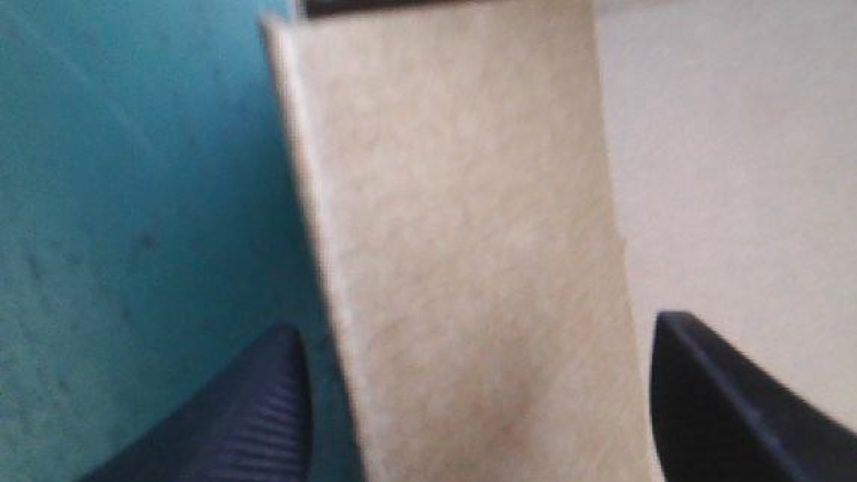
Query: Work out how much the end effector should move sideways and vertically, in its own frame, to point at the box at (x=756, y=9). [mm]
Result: 87 right and 39 up
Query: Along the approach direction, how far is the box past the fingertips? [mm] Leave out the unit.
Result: 132
